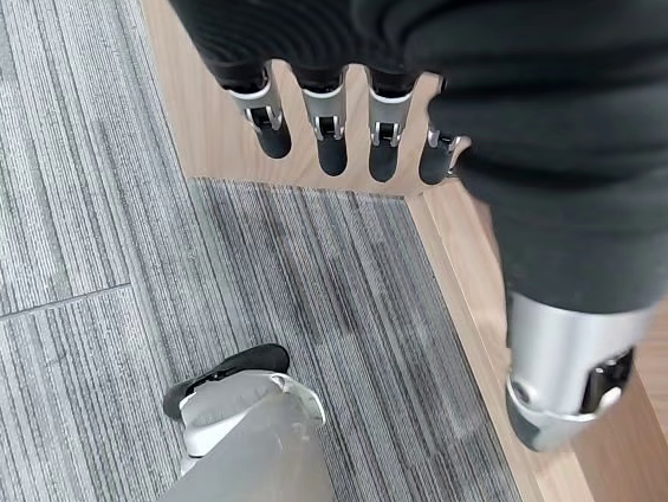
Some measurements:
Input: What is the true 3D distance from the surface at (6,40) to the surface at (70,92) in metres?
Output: approx 0.125 m
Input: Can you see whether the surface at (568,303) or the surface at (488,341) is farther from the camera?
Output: The surface at (488,341), I'd say.
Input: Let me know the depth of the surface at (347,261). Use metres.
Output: The camera is 0.679 m from the surface at (347,261).
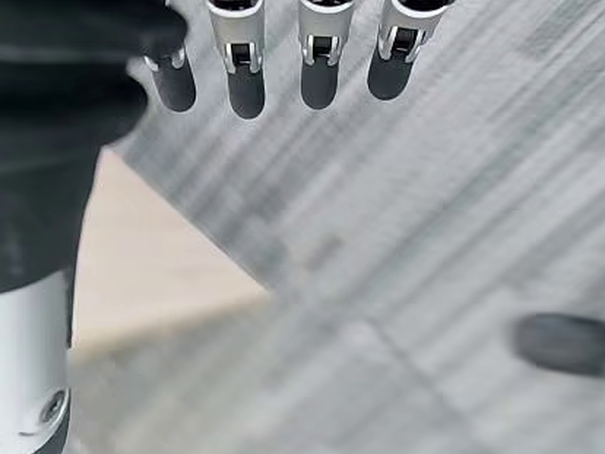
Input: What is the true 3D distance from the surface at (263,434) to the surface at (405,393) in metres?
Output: approx 0.221 m
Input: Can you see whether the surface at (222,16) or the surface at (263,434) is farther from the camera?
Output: The surface at (263,434), I'd say.
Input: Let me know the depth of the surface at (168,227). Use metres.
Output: The camera is 0.617 m from the surface at (168,227).
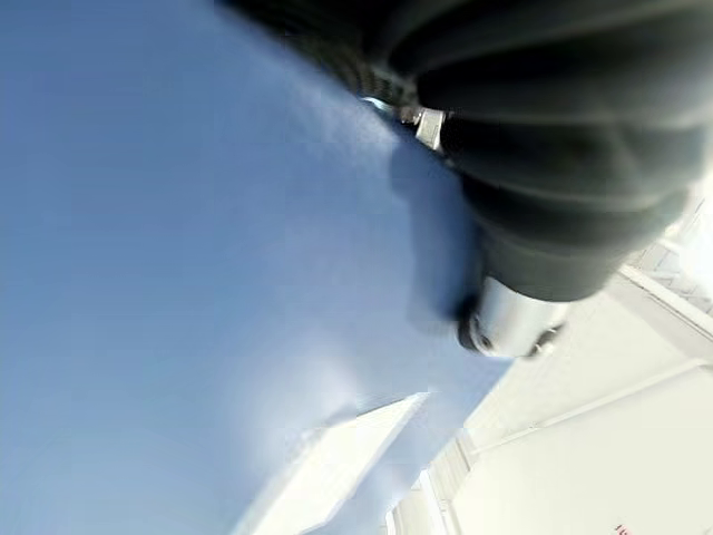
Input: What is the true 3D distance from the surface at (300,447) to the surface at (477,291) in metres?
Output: approx 0.090 m
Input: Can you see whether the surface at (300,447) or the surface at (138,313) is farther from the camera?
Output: The surface at (300,447), I'd say.
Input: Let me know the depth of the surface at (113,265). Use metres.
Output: The camera is 0.066 m from the surface at (113,265).
